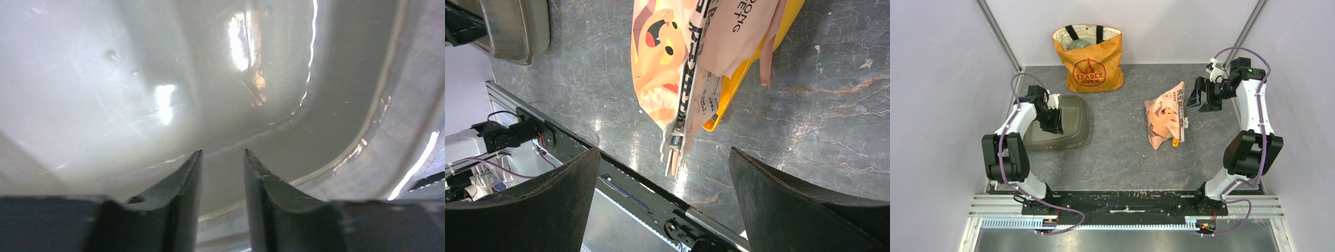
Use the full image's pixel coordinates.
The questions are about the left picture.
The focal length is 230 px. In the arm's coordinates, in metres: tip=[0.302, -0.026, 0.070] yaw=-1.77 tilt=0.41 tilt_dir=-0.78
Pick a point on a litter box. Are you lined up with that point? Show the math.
Litter box: at (131, 79)
Where the gripper would land: (206, 109)
Offset right in the image ≈ -0.059 m
Offset up in the image ≈ 0.033 m
Image right, in the arm's axes = (cos(yaw), sin(yaw)) = (cos(-1.77), sin(-1.77)) = (-0.198, -0.980)
Image up, in the arm's axes = (-sin(yaw), cos(yaw)) = (0.980, -0.198)
Move = offset right * image right + offset up * image up = -0.059 * (-0.198, -0.980) + 0.033 * (0.980, -0.198) = (0.044, 0.051) m
Goal = tip + move = (0.302, -0.026) + (0.044, 0.051) = (0.346, 0.025) m
Length of the move = sqrt(0.044^2 + 0.051^2) = 0.067 m
Lined up (within 0.02 m)? 0.067 >= 0.02, so no
